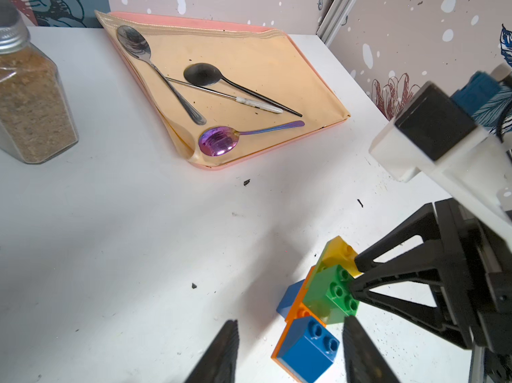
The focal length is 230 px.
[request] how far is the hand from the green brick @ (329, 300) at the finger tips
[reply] about 0.10 m
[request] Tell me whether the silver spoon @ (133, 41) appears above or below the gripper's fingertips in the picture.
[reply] above
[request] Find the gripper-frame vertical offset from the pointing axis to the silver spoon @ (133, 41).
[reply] 0.13 m up
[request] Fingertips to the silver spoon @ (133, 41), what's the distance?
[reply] about 0.39 m
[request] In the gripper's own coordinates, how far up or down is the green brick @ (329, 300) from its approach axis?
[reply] 0.06 m down
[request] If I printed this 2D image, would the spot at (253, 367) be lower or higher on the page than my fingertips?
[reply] lower
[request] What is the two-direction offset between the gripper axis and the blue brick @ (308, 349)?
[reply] 0.01 m to the right; 0.07 m down
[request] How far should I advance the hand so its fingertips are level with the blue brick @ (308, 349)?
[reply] about 0.04 m
